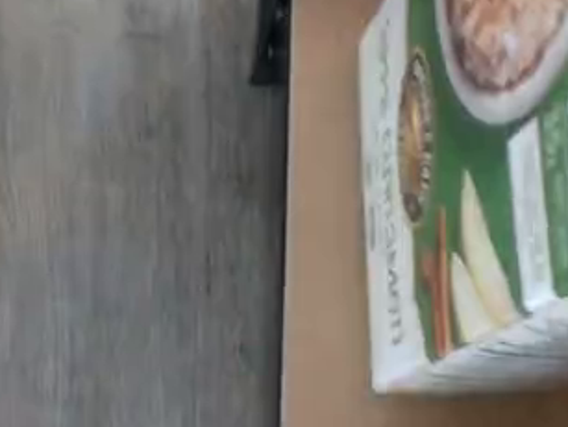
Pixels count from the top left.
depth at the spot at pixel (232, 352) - 454 mm
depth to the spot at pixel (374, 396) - 376 mm
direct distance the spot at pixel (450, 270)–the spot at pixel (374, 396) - 110 mm
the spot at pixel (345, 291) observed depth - 386 mm
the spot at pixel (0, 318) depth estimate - 449 mm
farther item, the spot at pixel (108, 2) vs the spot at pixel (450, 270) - the spot at pixel (108, 2)
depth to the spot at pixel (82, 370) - 447 mm
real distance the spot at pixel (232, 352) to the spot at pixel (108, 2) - 162 mm
